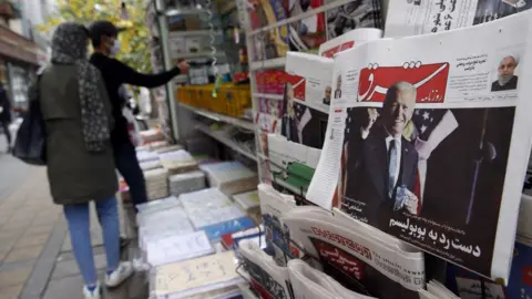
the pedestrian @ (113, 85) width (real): 1.7ft
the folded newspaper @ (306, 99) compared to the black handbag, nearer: The folded newspaper
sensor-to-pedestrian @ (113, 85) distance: 11.0ft
